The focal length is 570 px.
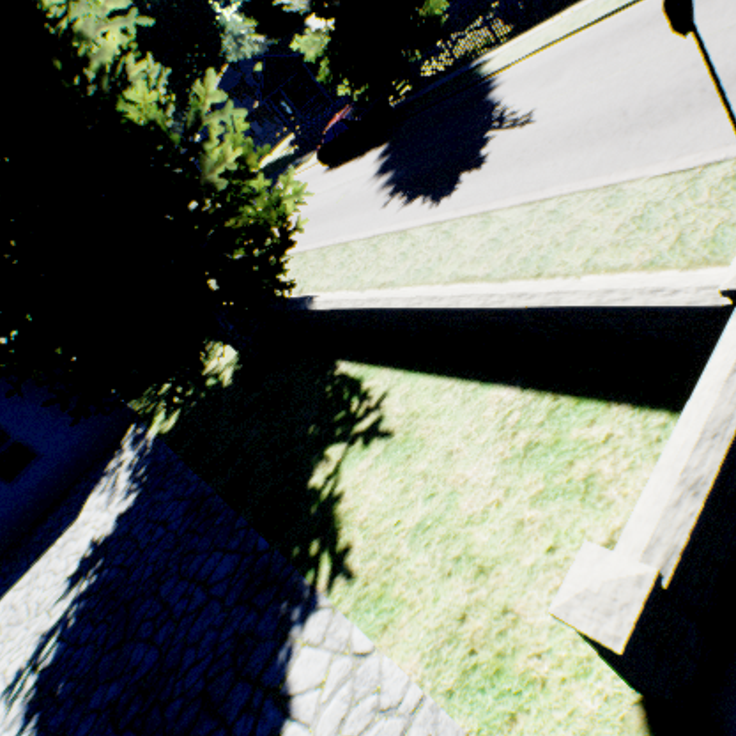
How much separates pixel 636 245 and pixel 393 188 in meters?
10.6

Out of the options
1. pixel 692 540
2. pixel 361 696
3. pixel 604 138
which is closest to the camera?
pixel 692 540

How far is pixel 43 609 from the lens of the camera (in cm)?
1064

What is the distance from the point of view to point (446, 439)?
6390 millimetres

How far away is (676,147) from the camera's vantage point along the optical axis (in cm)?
740

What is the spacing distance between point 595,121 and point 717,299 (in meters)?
7.31

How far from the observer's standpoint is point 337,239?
15897 millimetres

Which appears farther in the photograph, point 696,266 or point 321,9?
point 321,9

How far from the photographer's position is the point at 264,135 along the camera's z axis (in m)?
69.4

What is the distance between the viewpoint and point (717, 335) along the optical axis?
169 inches

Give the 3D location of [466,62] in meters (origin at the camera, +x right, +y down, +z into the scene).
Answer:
(4.25, -13.17, 22.91)

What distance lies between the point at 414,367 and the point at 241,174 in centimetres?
709

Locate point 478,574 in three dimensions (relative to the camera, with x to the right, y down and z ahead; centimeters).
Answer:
(95, 170, 489)

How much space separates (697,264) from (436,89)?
20520 mm

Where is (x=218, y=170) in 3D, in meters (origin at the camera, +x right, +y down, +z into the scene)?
(-2.72, -3.67, 10.32)

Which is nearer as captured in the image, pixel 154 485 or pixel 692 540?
pixel 692 540

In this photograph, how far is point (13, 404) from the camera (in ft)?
47.9

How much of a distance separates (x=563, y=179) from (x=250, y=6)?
164ft

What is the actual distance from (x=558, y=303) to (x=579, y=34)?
13745mm

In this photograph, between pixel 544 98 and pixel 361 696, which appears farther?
pixel 544 98

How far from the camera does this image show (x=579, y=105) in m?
10.9

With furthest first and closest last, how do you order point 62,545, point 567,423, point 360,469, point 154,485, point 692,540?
1. point 62,545
2. point 154,485
3. point 360,469
4. point 567,423
5. point 692,540

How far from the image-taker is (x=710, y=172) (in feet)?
20.7
